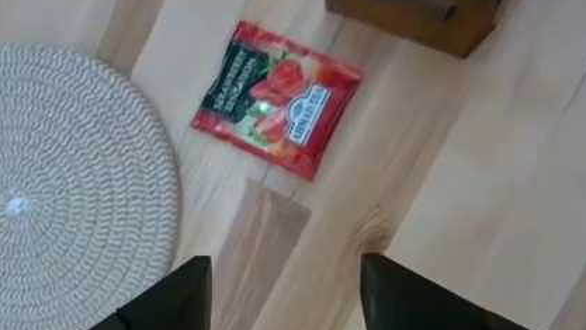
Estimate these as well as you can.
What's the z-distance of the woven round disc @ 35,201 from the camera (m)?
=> That's 0.256 meters.
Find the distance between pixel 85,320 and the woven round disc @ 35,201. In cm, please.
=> 7.7 centimeters or so.
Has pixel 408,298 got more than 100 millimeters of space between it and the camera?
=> No.
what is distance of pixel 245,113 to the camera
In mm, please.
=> I'd estimate 253 millimeters.
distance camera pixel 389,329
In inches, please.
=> Approximately 3.5 inches.
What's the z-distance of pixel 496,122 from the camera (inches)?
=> 9.6 inches, roughly.
